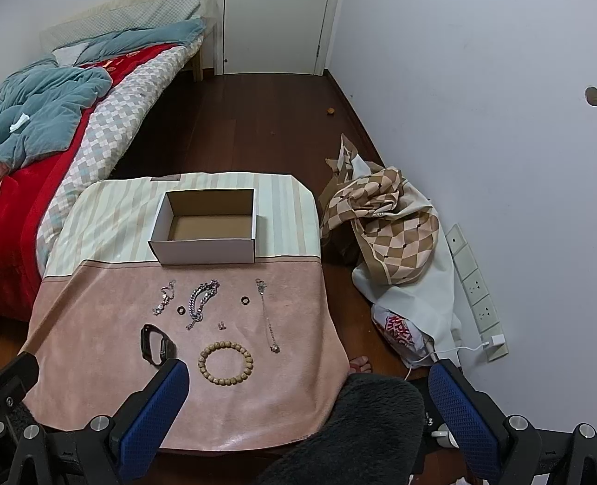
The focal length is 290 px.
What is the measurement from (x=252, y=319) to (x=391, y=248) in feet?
1.864

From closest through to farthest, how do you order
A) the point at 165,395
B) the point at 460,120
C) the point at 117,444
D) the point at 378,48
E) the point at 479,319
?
1. the point at 117,444
2. the point at 165,395
3. the point at 479,319
4. the point at 460,120
5. the point at 378,48

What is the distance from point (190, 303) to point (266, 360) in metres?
0.156

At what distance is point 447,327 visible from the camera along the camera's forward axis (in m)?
0.707

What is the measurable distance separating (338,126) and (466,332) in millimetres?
1407

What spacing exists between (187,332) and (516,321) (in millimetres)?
759

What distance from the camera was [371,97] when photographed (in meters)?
1.427

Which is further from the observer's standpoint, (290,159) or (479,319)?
(290,159)

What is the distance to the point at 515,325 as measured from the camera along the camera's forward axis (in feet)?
1.859

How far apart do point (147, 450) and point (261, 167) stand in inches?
54.01

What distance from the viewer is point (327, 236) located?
0.927 m

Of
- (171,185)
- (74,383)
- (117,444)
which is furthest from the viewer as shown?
(171,185)

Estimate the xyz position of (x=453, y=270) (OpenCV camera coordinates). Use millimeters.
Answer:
(497, 79, 820)

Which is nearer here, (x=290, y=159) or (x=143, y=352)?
(x=143, y=352)

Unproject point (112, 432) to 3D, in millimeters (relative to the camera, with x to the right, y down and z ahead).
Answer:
(-55, 52, 55)

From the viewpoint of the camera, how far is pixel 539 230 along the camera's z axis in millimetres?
502

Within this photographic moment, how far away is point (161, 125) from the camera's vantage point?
155.0 cm

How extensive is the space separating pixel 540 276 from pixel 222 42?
2.505 metres

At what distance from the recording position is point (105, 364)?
0.356 meters

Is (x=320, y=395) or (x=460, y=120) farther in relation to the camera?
(x=460, y=120)

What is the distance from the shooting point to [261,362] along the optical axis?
39.8 cm

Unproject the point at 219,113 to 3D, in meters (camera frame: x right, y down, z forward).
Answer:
(-0.508, -0.846, 1.669)

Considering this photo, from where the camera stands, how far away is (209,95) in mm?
1833
